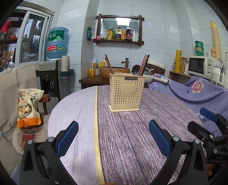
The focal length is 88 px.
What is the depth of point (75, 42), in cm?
85.5
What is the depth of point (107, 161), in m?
0.15
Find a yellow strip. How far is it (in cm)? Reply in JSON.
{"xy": [96, 121], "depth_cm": 29.6}
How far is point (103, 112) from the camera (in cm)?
34.9
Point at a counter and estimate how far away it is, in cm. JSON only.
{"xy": [128, 142], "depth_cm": 21.3}
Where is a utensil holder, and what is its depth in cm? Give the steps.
Position in the image: (126, 92)
Endpoints: (109, 92), (142, 92)
Size in the image = 142 - 109 = 33 px
Real size ≈ 13.5 cm
Depth = focal length × real size / size in the image = 88 × 13.5 / 33 = 36.0 cm
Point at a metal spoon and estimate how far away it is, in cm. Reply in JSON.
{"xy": [135, 69], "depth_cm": 37.4}
